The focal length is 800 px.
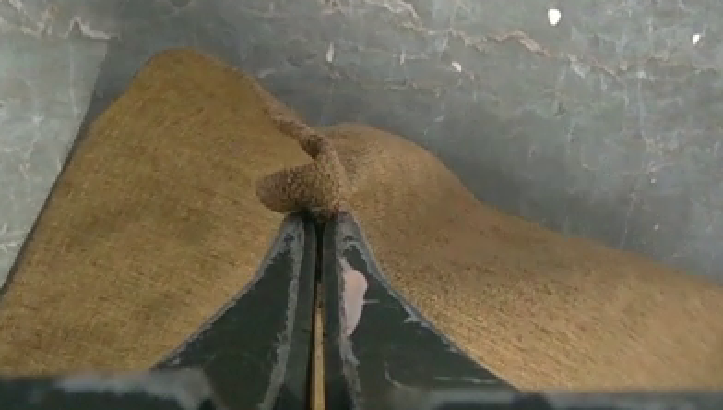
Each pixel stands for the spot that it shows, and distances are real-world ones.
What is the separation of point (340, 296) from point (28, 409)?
0.229 ft

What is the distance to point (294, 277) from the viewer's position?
4.26 inches

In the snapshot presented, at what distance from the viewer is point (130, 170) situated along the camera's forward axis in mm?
255

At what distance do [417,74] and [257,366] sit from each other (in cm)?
24.5

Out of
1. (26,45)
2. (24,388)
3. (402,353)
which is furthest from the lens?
(26,45)

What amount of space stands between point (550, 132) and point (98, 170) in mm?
202

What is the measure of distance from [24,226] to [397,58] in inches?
5.82

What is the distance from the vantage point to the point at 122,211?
256 millimetres

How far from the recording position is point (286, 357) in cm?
8.4

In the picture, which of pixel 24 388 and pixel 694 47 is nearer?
pixel 24 388

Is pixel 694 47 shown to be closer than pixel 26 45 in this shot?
No

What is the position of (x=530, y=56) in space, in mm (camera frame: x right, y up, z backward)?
(73, 64, -343)

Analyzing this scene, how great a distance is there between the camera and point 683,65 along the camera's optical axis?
1.302 ft

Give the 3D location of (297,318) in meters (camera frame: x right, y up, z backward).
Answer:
(-0.008, -0.013, -0.096)

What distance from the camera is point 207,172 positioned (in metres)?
0.261

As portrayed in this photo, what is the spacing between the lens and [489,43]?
0.328 metres

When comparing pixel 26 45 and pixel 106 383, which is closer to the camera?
pixel 106 383

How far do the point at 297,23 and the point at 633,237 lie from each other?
0.221 meters

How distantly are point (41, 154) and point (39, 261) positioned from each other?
0.034 m

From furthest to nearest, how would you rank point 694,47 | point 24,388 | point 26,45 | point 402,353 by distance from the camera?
point 694,47, point 26,45, point 402,353, point 24,388

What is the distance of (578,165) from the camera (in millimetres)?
375

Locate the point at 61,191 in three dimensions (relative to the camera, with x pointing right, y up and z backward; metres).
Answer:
(-0.096, 0.005, -0.252)

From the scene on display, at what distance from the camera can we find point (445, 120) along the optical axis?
32.7 cm
